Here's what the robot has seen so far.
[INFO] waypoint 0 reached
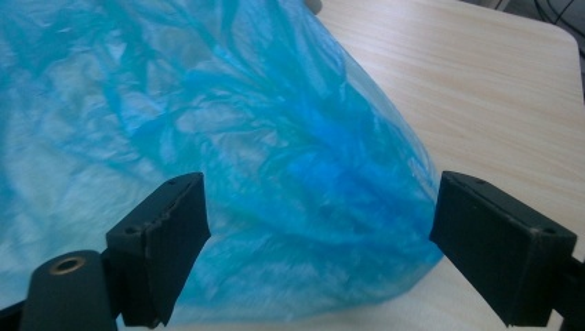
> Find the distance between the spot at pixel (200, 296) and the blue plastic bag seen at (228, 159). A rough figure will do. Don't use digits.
eight centimetres
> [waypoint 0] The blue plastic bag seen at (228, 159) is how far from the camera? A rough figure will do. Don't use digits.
eighteen centimetres
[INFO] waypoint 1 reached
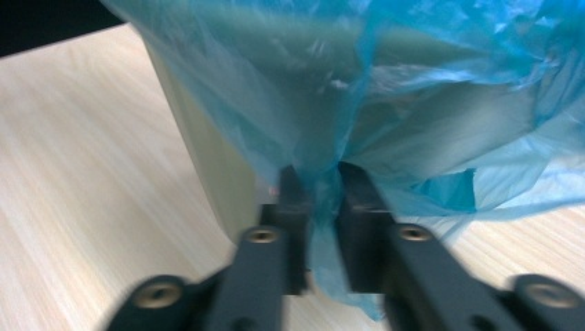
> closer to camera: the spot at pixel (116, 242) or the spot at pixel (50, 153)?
the spot at pixel (116, 242)
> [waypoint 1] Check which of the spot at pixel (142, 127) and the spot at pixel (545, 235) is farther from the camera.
the spot at pixel (142, 127)
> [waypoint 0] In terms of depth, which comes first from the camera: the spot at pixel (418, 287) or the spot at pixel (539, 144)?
the spot at pixel (418, 287)
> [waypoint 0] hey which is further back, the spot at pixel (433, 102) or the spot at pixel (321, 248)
the spot at pixel (433, 102)
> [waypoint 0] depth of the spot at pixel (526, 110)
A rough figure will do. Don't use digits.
twenty-two centimetres
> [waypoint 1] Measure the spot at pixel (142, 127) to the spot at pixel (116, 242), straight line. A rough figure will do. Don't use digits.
fourteen centimetres
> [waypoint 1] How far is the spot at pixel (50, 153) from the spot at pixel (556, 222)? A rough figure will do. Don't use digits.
fifty centimetres
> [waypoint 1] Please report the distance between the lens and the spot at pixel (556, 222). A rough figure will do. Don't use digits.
twenty-nine centimetres
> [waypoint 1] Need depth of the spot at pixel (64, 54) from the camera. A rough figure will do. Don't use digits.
forty-one centimetres
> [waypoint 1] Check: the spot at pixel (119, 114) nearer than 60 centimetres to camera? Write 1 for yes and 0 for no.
1
